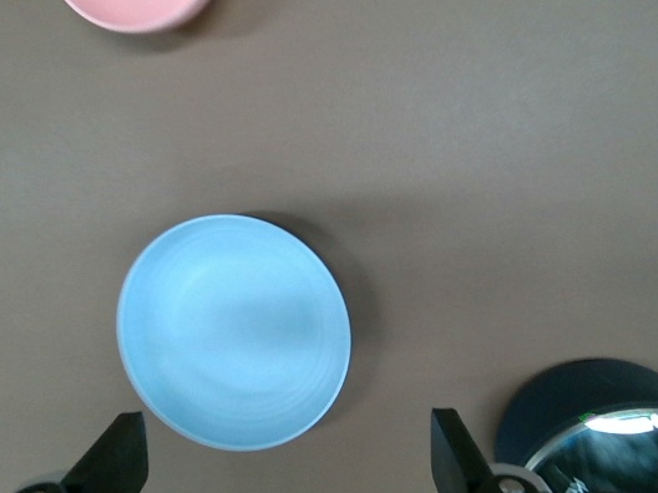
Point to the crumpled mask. not found
Range to the blue plate at (233, 333) (inches)? Just the number. 16.5
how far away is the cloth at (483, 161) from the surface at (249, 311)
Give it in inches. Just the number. not visible
